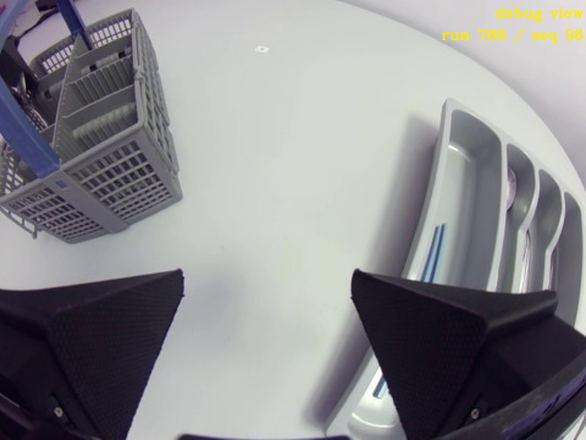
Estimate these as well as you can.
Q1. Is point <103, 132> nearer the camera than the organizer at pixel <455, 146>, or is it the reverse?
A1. point <103, 132>

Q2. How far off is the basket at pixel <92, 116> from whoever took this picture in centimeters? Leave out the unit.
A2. 17.1

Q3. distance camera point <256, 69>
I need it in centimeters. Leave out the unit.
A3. 33.3

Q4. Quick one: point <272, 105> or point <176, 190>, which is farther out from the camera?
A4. point <272, 105>

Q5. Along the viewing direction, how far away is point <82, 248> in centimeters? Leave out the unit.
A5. 22.7

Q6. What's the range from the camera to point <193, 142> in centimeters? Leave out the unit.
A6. 28.2

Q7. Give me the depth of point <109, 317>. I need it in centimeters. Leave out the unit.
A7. 5.3

